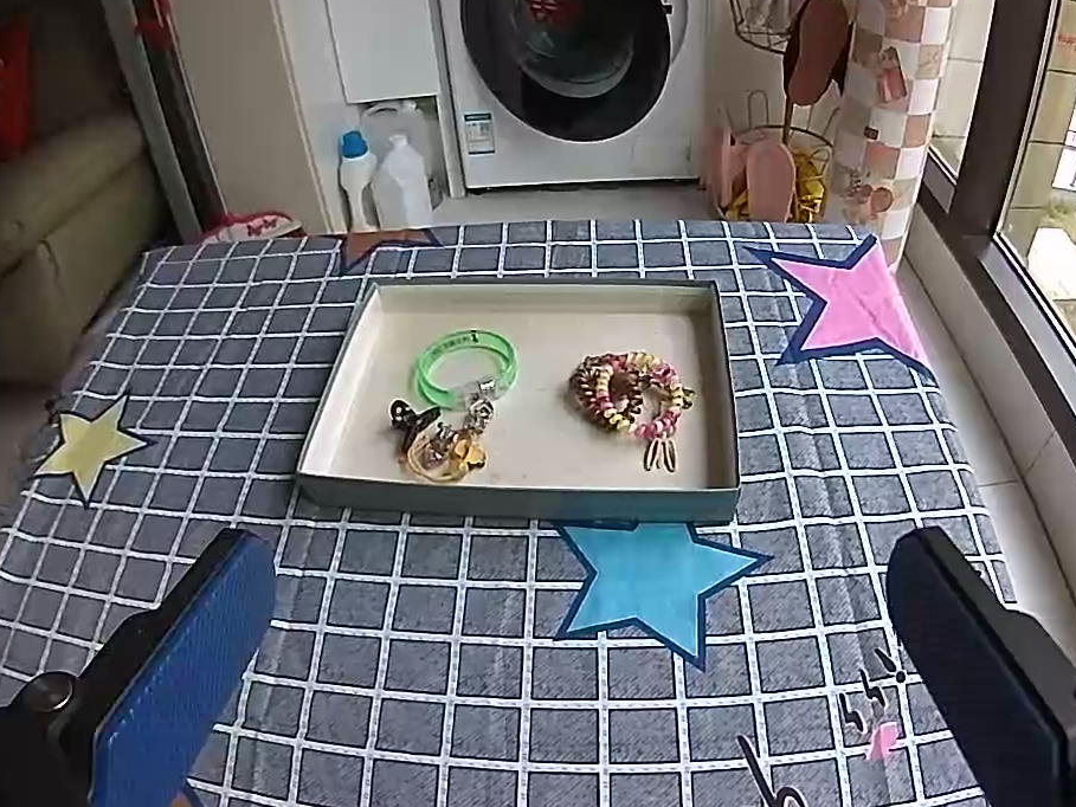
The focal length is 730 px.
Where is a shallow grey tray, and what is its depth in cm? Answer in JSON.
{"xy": [554, 463], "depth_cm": 49.4}
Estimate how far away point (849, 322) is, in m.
0.593
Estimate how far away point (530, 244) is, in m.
0.694
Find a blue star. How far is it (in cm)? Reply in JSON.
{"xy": [654, 575], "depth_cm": 42.8}
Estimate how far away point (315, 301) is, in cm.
64.8
